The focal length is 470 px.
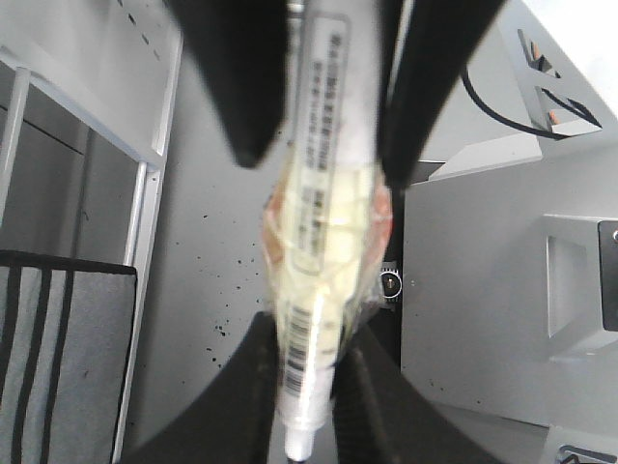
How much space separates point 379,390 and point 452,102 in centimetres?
111.6

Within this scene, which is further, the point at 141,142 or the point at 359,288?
the point at 141,142

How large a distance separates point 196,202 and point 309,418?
98.3 cm

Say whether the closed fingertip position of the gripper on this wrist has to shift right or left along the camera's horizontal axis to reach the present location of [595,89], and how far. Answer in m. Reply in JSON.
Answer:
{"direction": "right", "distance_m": 0.211}

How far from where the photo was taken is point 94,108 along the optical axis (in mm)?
460

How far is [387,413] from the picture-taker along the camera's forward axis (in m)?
0.07

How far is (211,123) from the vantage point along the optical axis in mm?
1085

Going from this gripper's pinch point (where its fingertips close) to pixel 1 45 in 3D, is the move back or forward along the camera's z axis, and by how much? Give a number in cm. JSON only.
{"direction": "forward", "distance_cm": 20.9}

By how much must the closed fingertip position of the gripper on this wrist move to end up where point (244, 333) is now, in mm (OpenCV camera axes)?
(-136, 221, 892)

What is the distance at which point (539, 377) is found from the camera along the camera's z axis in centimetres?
47.4

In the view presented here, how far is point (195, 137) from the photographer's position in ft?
3.54

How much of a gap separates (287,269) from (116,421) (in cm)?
59.6

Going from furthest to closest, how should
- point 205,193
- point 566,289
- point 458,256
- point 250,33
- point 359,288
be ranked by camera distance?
point 205,193 > point 458,256 > point 566,289 > point 359,288 > point 250,33

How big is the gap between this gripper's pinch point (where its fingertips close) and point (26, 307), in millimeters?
342

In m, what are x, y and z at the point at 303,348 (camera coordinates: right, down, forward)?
(-0.001, 0.027, 0.094)

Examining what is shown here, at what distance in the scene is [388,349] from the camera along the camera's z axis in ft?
2.88

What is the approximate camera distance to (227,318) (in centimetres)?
101.1

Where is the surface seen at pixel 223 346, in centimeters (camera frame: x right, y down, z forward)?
(-18.0, 28.1, 100.2)

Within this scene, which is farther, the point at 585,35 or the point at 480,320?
the point at 480,320

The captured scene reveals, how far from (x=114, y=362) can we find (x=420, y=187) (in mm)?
538

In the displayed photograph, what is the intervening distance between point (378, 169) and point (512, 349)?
1.689 feet

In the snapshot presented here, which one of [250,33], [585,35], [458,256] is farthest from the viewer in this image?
[458,256]

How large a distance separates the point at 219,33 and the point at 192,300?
1.00m

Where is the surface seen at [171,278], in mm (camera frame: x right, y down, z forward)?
(-296, 142, 1022)

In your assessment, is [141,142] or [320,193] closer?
[320,193]

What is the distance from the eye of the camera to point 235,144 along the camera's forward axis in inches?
3.15

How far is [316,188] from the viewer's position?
77 mm
